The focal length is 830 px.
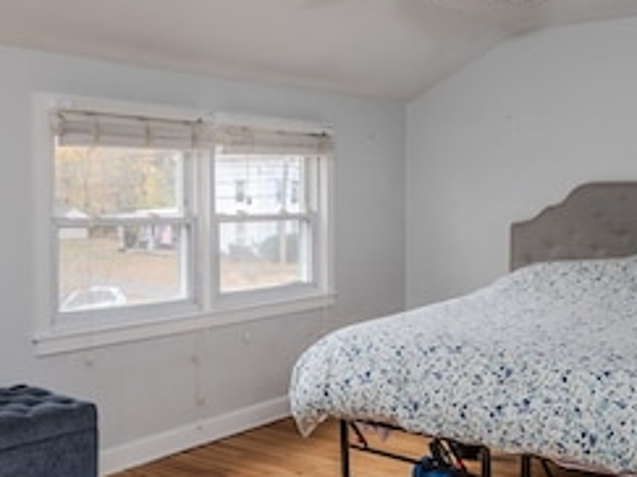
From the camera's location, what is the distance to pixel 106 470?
4135mm

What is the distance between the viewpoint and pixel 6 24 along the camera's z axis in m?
3.53

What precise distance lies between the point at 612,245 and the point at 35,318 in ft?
10.9

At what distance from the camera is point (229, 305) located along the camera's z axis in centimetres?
486

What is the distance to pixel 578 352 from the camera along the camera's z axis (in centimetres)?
329

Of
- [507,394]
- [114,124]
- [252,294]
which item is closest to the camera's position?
[507,394]

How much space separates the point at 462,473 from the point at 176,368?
63.2 inches

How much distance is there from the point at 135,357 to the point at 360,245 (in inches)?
77.9

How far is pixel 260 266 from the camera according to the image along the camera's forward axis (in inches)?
205

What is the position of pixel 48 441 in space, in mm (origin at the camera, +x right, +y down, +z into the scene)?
(-1031, 772, 3251)

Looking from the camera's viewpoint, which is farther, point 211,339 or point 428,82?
point 428,82

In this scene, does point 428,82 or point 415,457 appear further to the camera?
point 428,82

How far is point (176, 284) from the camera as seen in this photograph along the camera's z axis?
4659 millimetres

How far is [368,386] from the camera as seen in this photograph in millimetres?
3533

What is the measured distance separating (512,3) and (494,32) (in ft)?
1.98

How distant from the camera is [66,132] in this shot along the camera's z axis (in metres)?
3.90

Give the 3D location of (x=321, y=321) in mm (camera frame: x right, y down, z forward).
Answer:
(21, 533, 5474)

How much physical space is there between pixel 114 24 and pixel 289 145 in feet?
5.15

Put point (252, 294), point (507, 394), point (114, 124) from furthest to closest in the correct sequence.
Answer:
point (252, 294) → point (114, 124) → point (507, 394)

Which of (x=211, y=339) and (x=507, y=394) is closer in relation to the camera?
(x=507, y=394)

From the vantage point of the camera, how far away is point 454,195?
590 cm

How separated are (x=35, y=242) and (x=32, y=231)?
50mm

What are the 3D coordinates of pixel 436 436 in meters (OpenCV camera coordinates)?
(0.48, 0.79, 3.37)
